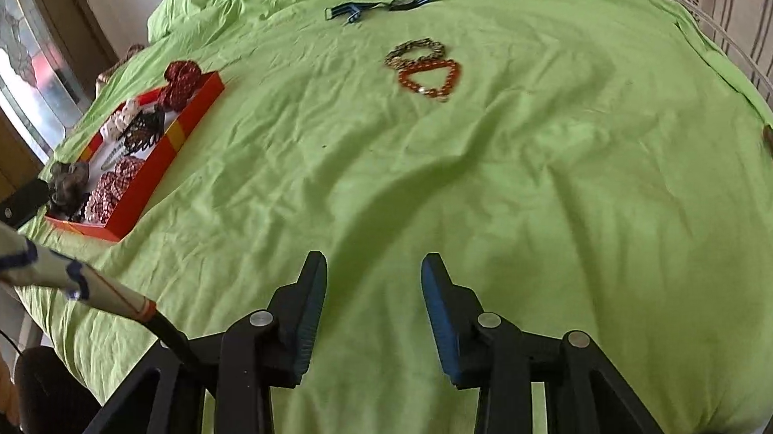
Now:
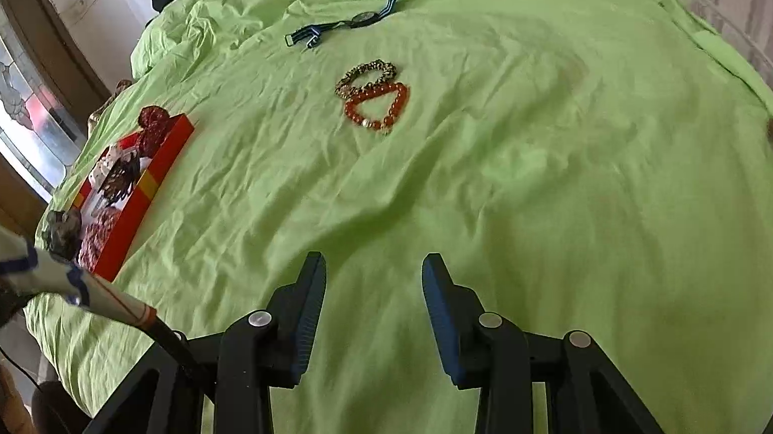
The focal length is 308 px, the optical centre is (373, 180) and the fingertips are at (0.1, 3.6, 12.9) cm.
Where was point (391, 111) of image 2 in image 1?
[447, 82]
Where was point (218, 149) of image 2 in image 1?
[261, 104]
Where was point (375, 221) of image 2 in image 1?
[448, 171]
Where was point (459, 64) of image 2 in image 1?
[506, 51]
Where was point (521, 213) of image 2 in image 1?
[576, 172]
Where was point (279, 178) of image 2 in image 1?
[338, 132]
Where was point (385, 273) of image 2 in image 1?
[465, 215]
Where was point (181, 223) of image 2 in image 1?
[221, 171]
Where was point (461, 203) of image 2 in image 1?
[523, 161]
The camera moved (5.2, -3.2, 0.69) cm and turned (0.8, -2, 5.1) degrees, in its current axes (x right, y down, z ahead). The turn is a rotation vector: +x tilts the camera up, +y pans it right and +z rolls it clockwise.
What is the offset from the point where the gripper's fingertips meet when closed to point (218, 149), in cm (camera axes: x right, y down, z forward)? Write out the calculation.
In image 1: (261, 104)
Lens distortion: too large to triangulate
Depth by eye ≈ 30.3 cm
Right of the camera ≈ -16.8 cm
Down from the camera ≈ -3.3 cm
From the fingertips = (right, down, depth) − fingertips = (-16.8, -3.3, 30.3) − (0.1, 3.6, 12.9) = (-16.9, -6.9, 17.4) cm
Between the fingers? no
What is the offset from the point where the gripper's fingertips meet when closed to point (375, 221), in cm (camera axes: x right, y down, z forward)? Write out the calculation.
In image 1: (448, 171)
Lens distortion: small
Corrected for the turn = (448, 171) rotated by (-0.8, 2, -5.1) degrees = (459, 168)
Shift in x = 459 − 375 = 84 px
Pixels from centre = 459 − 373 = 86 px
Depth = (focal length × move right − pixels from centre × move ahead) ÷ shift = (308 × 5.2 − 86 × 0.69) ÷ 84 = (1601.6 − 59.34) ÷ 84 = 1542.26 ÷ 84 = 18.4 cm
Right of the camera = (x − centre x) × depth ÷ focal length = (375 − 373) × 18.4 ÷ 308 = 0.1 cm
Down from the camera = (y − centre y) × depth ÷ focal length = (221 − 180) × 18.4 ÷ 308 = 2.4 cm
From the fingertips = (right, down, depth) − fingertips = (0.1, 2.4, 18.4) − (0.1, 3.6, 12.9) = (0.0, -1.2, 5.5) cm
Between the fingers? no
